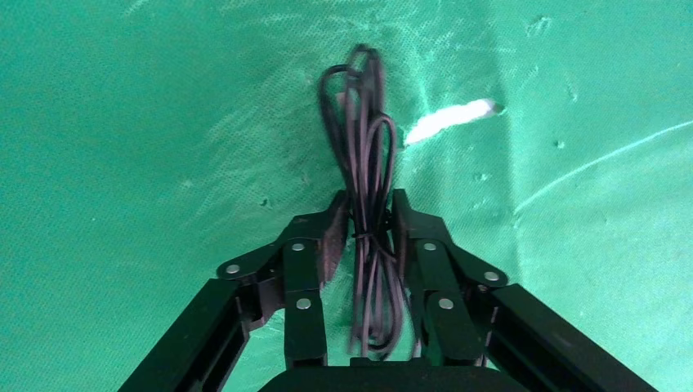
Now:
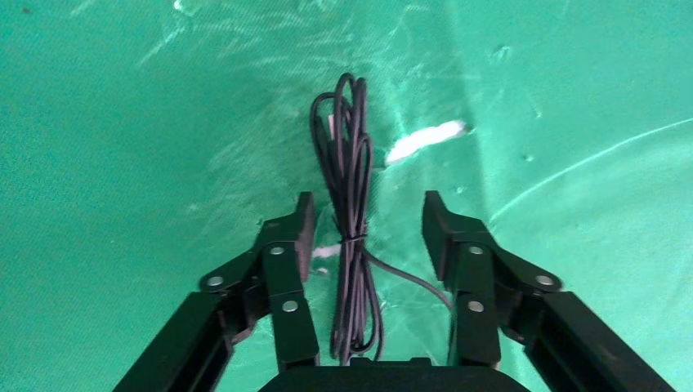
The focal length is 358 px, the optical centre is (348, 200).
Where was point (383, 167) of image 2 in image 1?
[402, 147]
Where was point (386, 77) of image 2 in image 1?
[412, 45]
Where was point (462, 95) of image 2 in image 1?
[495, 70]
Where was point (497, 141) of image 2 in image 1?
[528, 124]
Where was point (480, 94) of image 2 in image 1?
[513, 70]
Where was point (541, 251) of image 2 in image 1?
[565, 247]
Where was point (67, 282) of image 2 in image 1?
[41, 263]
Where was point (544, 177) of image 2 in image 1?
[575, 167]
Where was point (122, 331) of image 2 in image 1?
[105, 321]
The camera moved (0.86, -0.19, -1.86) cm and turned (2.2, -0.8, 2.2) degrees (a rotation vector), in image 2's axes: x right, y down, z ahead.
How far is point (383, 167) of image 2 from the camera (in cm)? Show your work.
Same point in image 1: (402, 147)
Lens distortion: small
Without the rotation = (402, 147) rotated by (-2.2, 0.8, -2.2) degrees = (405, 159)
Disparity in x = 405 - 383 = 22 px
Pixels from centre = 405 - 348 = 57 px
Depth = (focal length × move right - pixels from centre × move ahead) / disparity = (358 × 0.86 - 57 × (-1.86)) / 22 = (307.88 - (-106.02)) / 22 = 413.9 / 22 = 18.8 cm
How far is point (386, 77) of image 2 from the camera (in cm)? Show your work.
Same point in image 1: (412, 45)
Lens distortion: small
Without the rotation = (412, 45) rotated by (-2.2, 0.8, -2.2) degrees = (410, 58)
Disparity in x = 410 - 386 = 24 px
Pixels from centre = 410 - 348 = 62 px
Depth = (focal length × move right - pixels from centre × move ahead) / disparity = (358 × 0.86 - 62 × (-1.86)) / 24 = (307.88 - (-115.32)) / 24 = 423.2 / 24 = 17.6 cm
